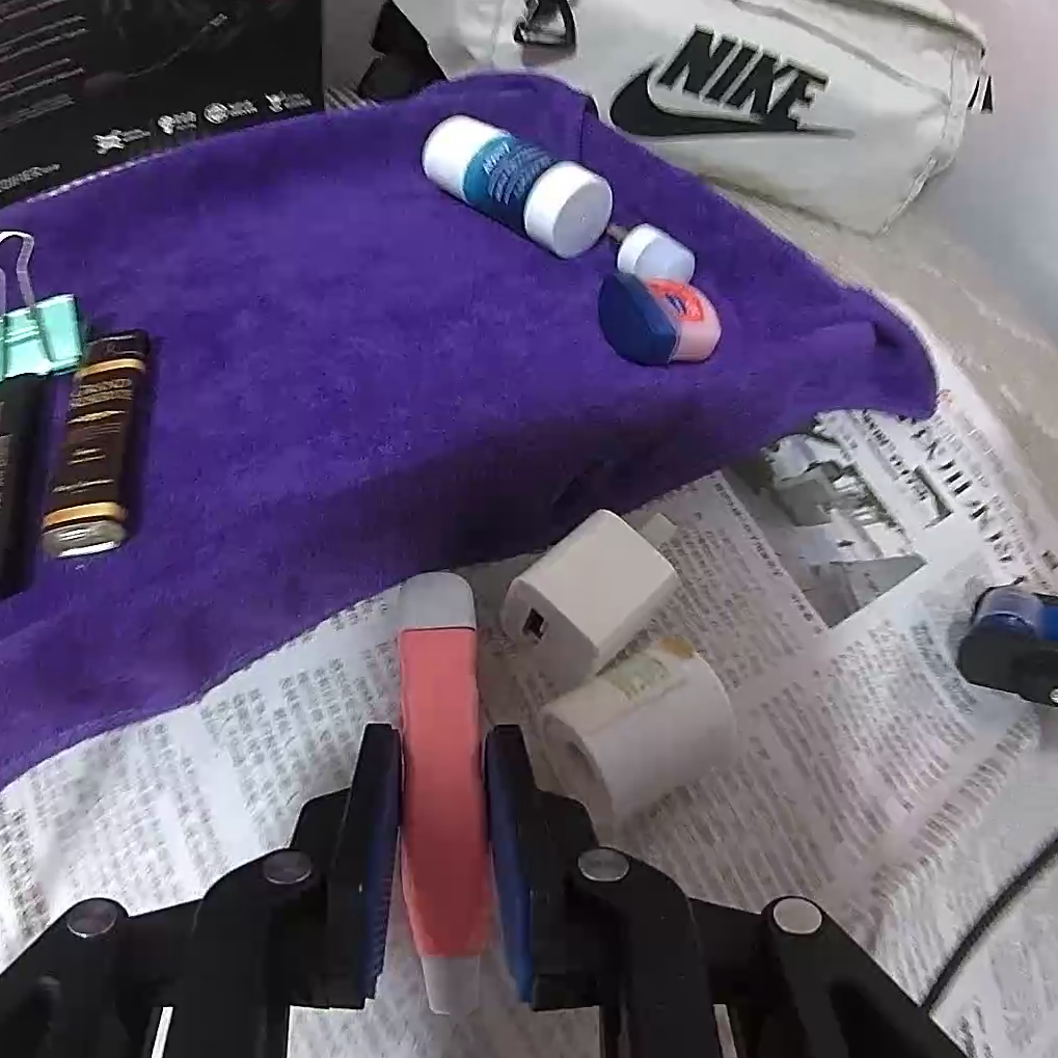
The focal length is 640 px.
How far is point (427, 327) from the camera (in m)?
0.195
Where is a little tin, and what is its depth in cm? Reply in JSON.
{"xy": [655, 319], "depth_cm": 17.9}
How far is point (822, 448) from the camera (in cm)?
19.0
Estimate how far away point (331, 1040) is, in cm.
10.2
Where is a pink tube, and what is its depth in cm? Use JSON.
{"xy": [443, 741], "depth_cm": 11.7}
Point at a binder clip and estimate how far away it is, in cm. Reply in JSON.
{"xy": [17, 352], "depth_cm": 17.1}
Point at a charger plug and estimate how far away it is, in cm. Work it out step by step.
Location: (590, 601)
Edges: (555, 545), (639, 629)
Apparent size = √((639 - 555)² + (629 - 545)²) = 119 px
True size ≈ 2.5 cm
Distance from the camera = focal length · true size / apparent size = 640 · 2.5 / 119 = 13.4 cm
